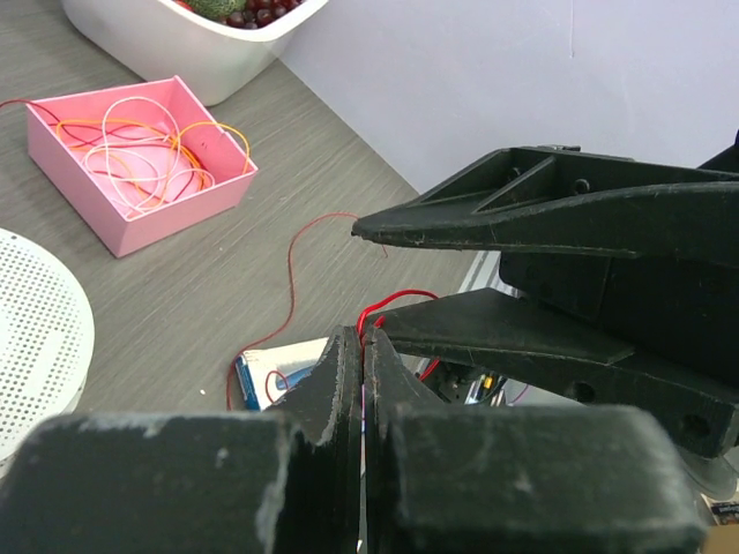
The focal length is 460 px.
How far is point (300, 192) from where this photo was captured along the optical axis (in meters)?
0.655

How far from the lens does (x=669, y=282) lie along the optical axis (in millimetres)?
142

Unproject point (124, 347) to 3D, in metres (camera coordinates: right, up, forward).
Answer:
(-0.235, -0.066, 0.430)

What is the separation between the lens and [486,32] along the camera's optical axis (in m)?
0.668

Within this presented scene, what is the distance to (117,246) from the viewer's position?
1.473 ft

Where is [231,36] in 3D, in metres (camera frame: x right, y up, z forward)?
(-0.158, 0.276, 0.511)

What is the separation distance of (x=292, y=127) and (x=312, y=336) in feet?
1.158

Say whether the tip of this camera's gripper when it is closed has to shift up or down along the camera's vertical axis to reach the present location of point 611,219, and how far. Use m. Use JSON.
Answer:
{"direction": "up", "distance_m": 0.035}

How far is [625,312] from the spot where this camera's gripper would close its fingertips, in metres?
0.092

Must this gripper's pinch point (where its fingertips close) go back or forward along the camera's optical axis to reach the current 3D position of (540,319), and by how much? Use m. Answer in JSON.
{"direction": "forward", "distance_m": 0.022}

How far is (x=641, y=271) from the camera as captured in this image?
149 millimetres

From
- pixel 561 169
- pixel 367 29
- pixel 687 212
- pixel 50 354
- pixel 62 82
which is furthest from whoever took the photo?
pixel 367 29

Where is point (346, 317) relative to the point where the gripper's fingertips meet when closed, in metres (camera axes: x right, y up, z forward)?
(-0.027, -0.032, 0.443)

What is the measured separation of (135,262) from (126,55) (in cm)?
28.6

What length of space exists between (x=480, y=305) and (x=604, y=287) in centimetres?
4.5

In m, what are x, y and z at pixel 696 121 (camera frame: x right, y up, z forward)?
(0.454, 0.219, 0.623)

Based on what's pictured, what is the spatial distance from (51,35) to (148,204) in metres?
0.265

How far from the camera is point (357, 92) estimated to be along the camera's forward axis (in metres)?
0.801

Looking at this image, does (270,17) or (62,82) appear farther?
(270,17)

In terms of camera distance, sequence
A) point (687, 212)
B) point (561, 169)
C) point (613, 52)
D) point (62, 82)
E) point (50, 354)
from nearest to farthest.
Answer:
point (687, 212) → point (561, 169) → point (50, 354) → point (62, 82) → point (613, 52)

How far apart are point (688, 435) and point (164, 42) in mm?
612

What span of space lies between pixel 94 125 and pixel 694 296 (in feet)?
1.827

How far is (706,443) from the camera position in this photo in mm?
133

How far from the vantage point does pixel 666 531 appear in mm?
29

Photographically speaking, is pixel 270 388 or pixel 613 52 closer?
pixel 270 388

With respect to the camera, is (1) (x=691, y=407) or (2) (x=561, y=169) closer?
(1) (x=691, y=407)

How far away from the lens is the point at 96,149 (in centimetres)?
49.7
